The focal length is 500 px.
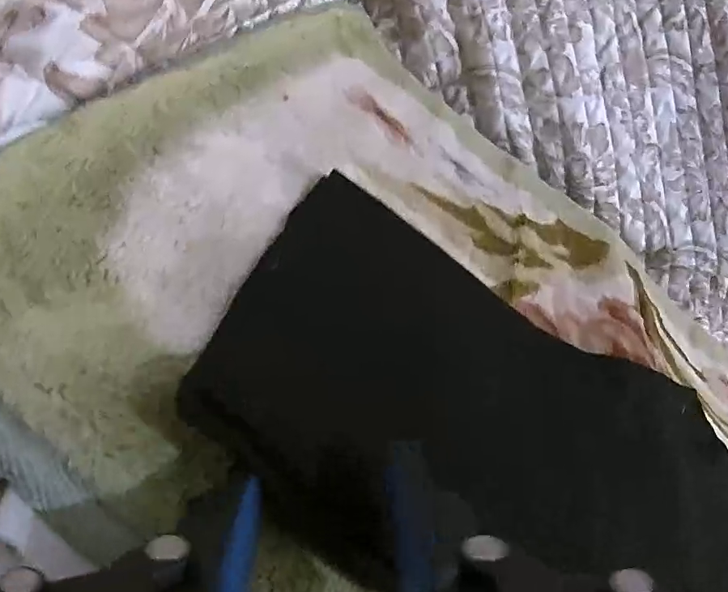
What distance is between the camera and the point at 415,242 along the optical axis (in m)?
0.228

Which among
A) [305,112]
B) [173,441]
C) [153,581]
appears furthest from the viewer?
[305,112]

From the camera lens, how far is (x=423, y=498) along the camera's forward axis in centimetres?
9.2

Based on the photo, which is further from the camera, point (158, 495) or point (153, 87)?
point (153, 87)

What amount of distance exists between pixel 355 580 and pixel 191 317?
0.288 feet

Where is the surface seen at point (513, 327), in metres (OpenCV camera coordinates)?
(0.072, 0.015, 0.230)

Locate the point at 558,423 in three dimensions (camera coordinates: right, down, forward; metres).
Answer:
(0.086, 0.054, 0.200)

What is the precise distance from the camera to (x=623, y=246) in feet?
1.603

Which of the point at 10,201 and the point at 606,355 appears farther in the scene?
the point at 606,355

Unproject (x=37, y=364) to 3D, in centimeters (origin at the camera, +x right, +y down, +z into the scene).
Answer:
(-8.0, 1.6, 10.2)

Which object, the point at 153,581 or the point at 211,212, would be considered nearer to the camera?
the point at 153,581

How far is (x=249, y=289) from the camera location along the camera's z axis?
15.7 centimetres

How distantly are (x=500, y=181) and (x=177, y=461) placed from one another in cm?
38.7

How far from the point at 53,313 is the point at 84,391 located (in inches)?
0.95

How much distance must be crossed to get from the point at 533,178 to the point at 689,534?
372mm

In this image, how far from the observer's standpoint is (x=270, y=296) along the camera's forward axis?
0.159 metres

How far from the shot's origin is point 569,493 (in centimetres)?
17.7

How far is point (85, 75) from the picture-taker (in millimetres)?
169

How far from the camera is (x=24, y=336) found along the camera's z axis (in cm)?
10.4

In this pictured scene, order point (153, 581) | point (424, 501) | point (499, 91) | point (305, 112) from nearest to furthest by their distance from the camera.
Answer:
point (153, 581)
point (424, 501)
point (305, 112)
point (499, 91)

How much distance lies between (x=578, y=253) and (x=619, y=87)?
23.3cm

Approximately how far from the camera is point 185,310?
0.458ft
